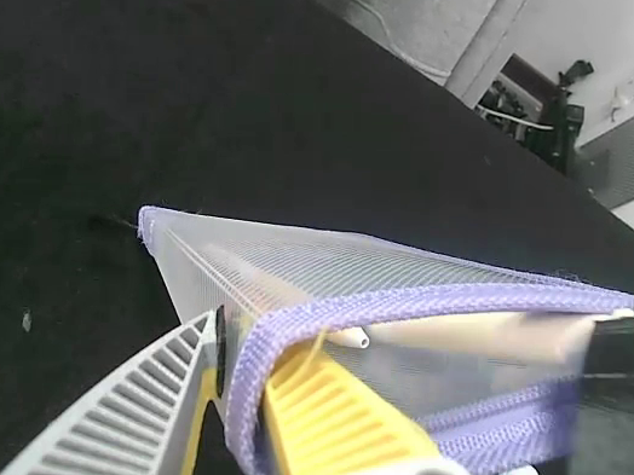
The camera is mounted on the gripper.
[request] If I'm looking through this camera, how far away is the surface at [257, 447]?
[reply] The surface at [257, 447] has a depth from the camera of 10.9 cm.
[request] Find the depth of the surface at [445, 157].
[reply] The surface at [445, 157] sits 41.2 cm from the camera.
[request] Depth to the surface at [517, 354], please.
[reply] The surface at [517, 354] appears at a camera distance of 13.8 cm.
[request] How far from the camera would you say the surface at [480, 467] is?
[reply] From the lens, the surface at [480, 467] is about 12.4 cm away.
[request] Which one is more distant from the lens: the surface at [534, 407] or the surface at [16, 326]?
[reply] Of the surface at [534, 407] and the surface at [16, 326], the camera is farther from the surface at [16, 326].
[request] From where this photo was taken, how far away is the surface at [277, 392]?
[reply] The camera depth at the surface at [277, 392] is 10.3 cm.
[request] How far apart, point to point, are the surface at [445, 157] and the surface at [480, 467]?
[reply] The distance of the surface at [445, 157] from the surface at [480, 467] is about 31.4 cm.
